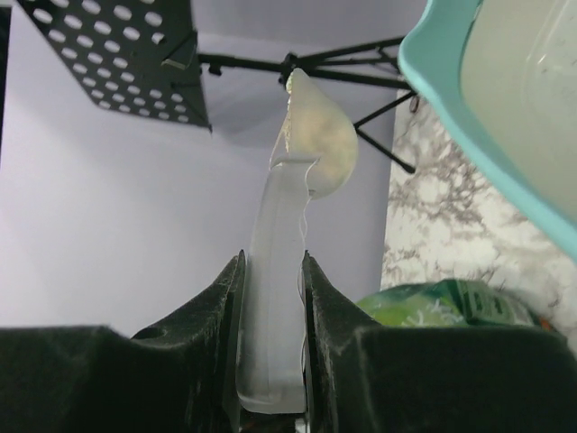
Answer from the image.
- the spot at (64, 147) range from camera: 32.1 inches.
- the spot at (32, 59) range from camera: 32.0 inches.
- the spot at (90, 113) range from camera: 32.3 inches.
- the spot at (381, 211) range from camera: 35.1 inches.
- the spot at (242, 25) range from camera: 32.4 inches.
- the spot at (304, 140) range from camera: 6.8 inches.
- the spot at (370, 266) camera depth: 35.0 inches.
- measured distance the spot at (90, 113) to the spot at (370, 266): 30.1 inches.
